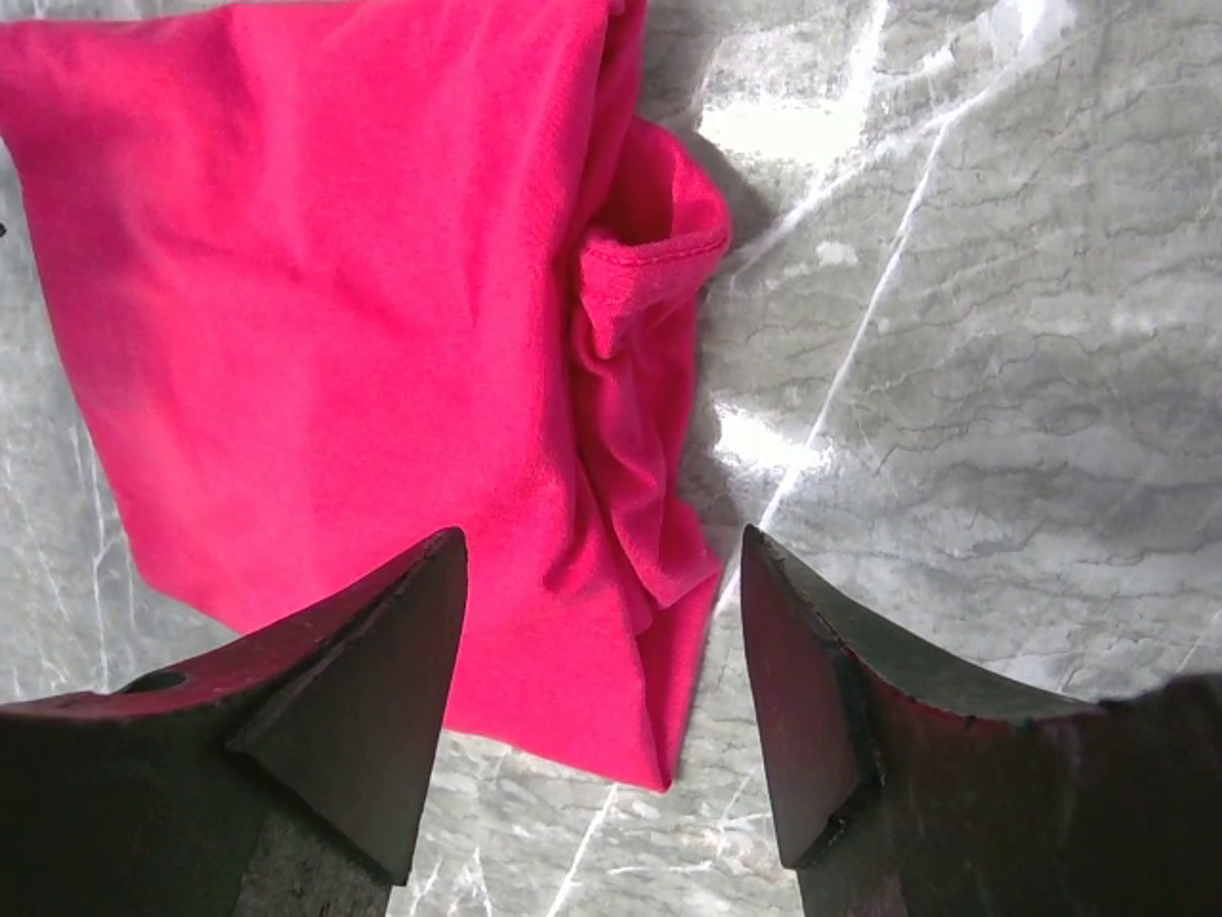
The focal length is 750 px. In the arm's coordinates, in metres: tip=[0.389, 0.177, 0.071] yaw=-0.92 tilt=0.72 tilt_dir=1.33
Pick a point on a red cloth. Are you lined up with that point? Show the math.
Red cloth: at (375, 256)
Spot straight below the gripper: (710, 463)
Gap right in the picture ≈ -0.082 m
Gap up in the picture ≈ 0.050 m
Picture right, in the arm's axes = (cos(yaw), sin(yaw)) = (cos(-0.92), sin(-0.92)) = (0.606, -0.796)
Picture up, in the arm's axes = (-sin(yaw), cos(yaw)) = (0.796, 0.606)
Move = gap right · picture right + gap up · picture up = -0.082 · (0.606, -0.796) + 0.050 · (0.796, 0.606) = (-0.010, 0.096) m
New position = tip + move = (0.389, 0.177) + (-0.010, 0.096) = (0.379, 0.273) m
Length of the move = √((-0.010)² + 0.096²) = 0.097 m
Lined up (within 0.02 m)? 0.097 ≥ 0.02, so no
